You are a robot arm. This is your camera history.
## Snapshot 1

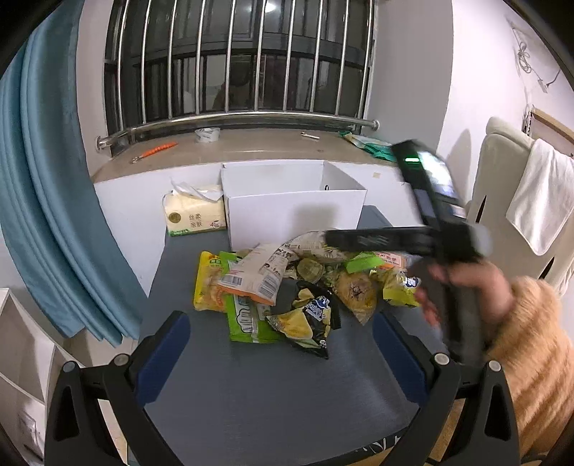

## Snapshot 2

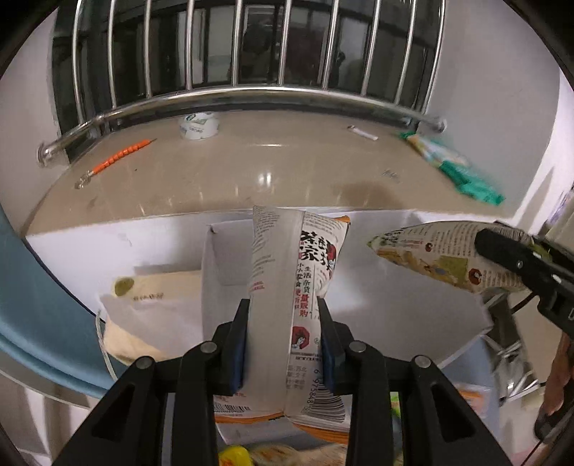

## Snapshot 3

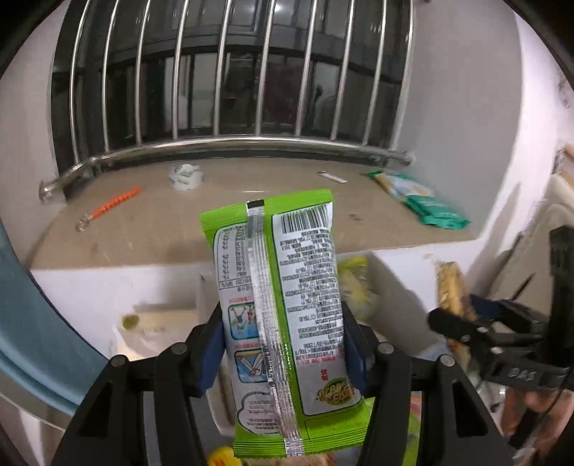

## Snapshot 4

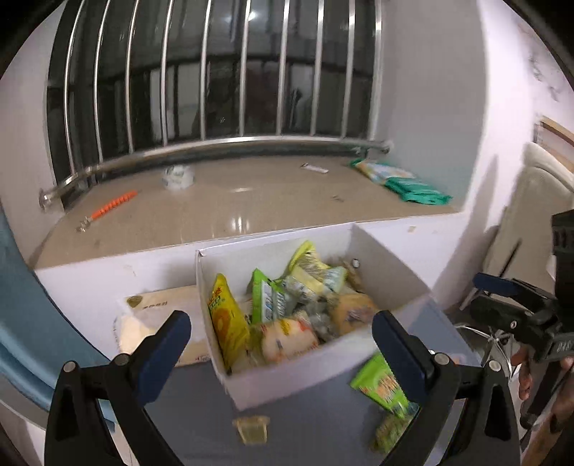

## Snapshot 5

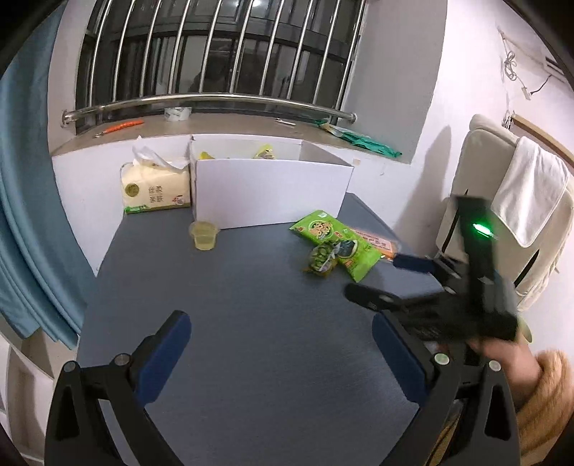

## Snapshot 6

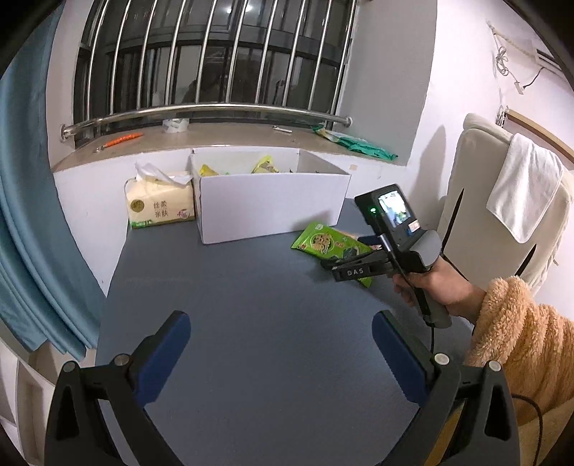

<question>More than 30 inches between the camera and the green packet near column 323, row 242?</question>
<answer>No.</answer>
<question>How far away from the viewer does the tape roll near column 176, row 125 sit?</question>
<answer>23.4 inches.</answer>
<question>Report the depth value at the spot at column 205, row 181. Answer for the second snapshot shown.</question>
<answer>11.4 inches.</answer>
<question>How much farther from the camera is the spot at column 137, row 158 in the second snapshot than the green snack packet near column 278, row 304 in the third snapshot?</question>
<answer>10.1 inches.</answer>
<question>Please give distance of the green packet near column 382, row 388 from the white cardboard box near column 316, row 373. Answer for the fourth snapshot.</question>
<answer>4.3 inches.</answer>
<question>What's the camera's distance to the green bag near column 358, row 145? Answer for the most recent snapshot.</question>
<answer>26.8 inches.</answer>
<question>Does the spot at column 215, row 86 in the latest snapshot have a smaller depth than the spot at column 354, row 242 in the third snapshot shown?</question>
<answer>No.</answer>
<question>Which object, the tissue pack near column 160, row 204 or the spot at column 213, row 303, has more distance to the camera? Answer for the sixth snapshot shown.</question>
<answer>The tissue pack near column 160, row 204.</answer>
